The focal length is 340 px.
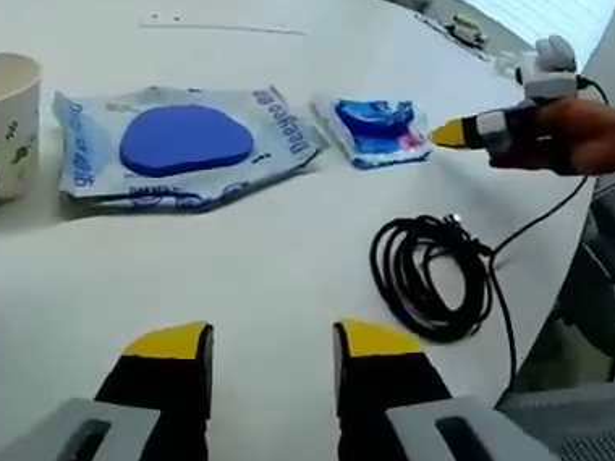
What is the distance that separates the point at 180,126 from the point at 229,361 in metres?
0.180

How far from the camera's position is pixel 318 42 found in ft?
1.701

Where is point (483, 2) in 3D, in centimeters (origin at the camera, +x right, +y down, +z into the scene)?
(134.6, -156.9, 183.7)

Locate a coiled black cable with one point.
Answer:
(428, 274)

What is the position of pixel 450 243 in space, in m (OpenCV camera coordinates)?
(0.125, 0.015, 0.280)

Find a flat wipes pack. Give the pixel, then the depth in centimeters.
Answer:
(180, 143), 23.7 centimeters

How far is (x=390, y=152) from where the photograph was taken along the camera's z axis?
353 mm

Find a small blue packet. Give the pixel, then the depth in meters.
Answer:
(376, 130), 0.348 meters

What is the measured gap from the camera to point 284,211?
9.84 inches

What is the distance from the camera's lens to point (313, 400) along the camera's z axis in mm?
171

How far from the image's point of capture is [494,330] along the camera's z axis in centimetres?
24.9

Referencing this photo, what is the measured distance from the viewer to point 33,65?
13.7cm

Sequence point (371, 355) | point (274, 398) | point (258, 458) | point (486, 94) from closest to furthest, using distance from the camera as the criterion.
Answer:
1. point (371, 355)
2. point (258, 458)
3. point (274, 398)
4. point (486, 94)

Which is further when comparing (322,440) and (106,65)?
(106,65)

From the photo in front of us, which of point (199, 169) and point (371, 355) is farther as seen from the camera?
point (199, 169)

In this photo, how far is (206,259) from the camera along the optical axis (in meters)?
0.202

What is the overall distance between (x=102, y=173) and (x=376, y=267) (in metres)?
0.201

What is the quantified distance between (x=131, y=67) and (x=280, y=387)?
33.0 cm

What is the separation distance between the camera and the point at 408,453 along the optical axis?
55mm

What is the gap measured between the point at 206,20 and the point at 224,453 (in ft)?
1.761
